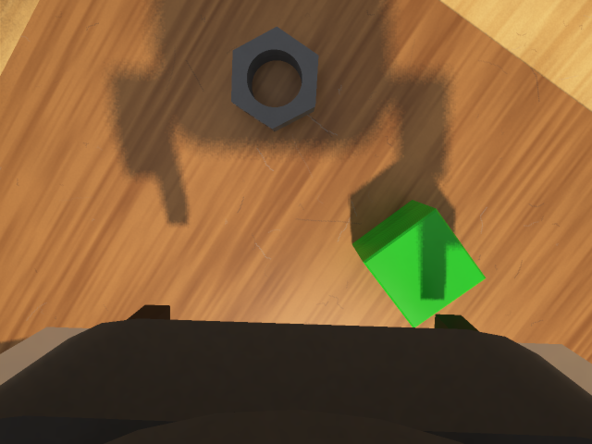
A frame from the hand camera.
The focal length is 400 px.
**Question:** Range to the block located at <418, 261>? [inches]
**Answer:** About 5.8 in.

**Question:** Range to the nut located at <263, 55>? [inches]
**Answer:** About 6.1 in.

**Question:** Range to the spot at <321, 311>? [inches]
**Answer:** About 7.2 in.

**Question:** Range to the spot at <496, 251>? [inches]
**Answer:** About 7.1 in.

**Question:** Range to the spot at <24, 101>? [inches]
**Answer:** About 6.7 in.

